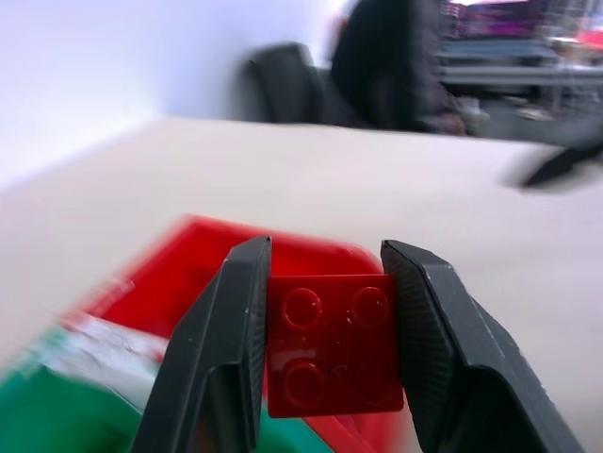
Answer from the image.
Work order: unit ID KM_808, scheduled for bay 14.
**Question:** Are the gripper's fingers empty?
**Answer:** No, they are holding something between them.

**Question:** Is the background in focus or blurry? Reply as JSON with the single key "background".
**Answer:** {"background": "blurry"}

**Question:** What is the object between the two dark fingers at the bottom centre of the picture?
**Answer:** It is a red toy building brick with round studs.

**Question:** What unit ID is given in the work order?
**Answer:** KM_808

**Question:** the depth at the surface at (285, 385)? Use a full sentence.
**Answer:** The photo places the surface at (285, 385) at a depth of 8.5 cm.

